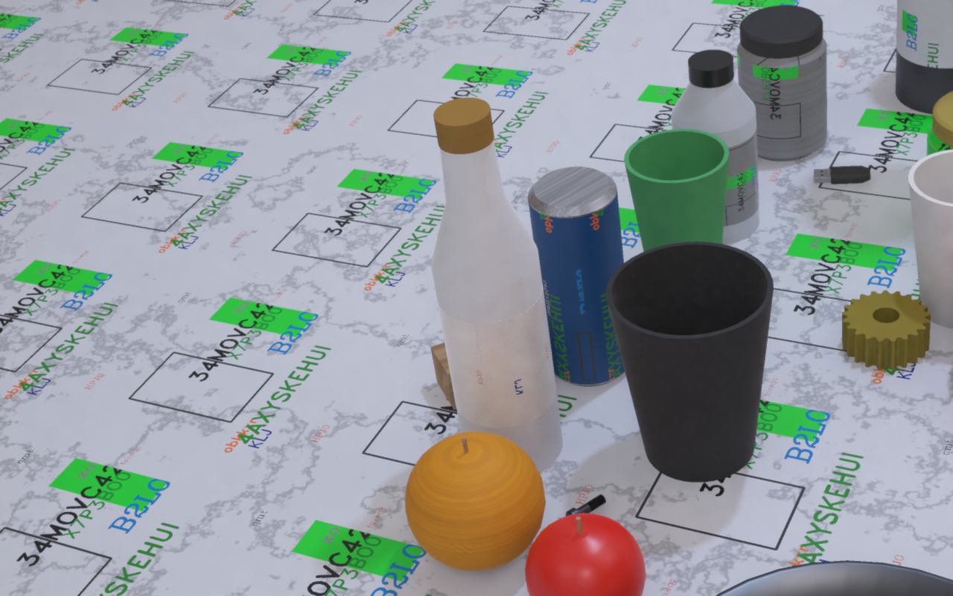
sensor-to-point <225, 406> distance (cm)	104
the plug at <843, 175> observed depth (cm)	115
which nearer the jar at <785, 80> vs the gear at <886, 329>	gear
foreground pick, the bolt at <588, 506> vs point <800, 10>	bolt at <588, 506>
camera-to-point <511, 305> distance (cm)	88
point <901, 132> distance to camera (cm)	120
